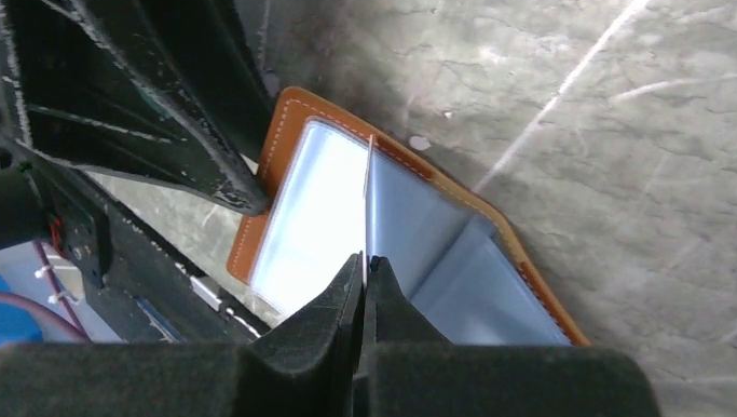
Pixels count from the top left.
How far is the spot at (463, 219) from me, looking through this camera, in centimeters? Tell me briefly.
The distance from the camera to the spot at (463, 219) is 15.3 centimeters.
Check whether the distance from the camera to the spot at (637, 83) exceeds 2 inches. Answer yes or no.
yes
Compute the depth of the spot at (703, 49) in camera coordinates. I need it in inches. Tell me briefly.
The depth of the spot at (703, 49) is 4.2 inches.
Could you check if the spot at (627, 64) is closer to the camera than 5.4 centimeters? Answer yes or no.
no
